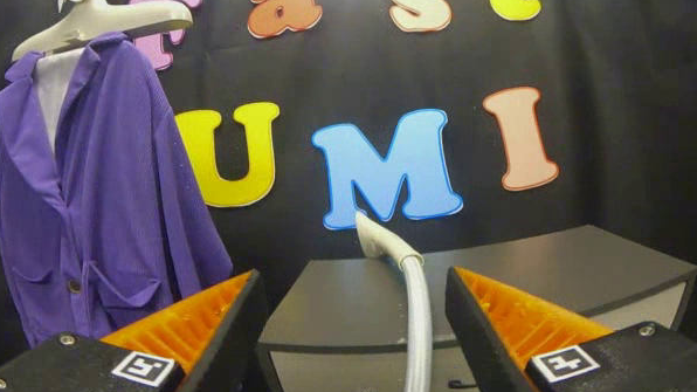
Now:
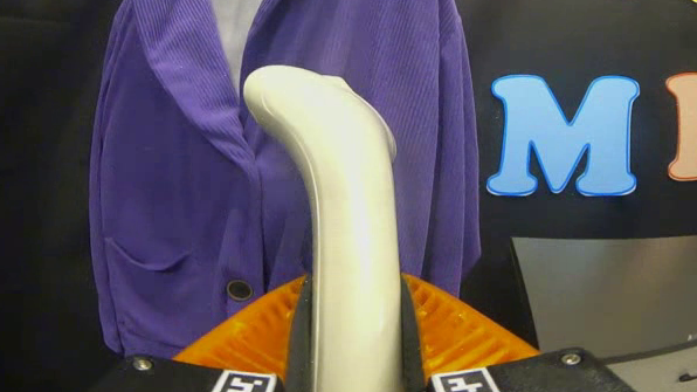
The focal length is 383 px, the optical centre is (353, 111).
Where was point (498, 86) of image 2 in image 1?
[317, 137]
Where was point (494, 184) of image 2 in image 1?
[329, 220]
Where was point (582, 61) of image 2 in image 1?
[394, 101]
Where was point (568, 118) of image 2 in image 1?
[383, 155]
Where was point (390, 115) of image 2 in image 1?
[123, 177]
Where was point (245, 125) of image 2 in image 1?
[61, 188]
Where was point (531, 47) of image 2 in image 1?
[343, 98]
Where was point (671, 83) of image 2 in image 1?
[489, 103]
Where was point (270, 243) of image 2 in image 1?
[79, 258]
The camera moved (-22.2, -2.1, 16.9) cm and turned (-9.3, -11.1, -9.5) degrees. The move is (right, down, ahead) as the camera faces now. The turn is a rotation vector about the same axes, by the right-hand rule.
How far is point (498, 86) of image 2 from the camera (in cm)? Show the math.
Same point in image 1: (317, 137)
Lens distortion: too large to triangulate
Estimated depth: about 78.7 cm
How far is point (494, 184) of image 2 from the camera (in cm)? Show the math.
Same point in image 1: (329, 220)
Lens distortion: too large to triangulate
Estimated depth: about 76.3 cm
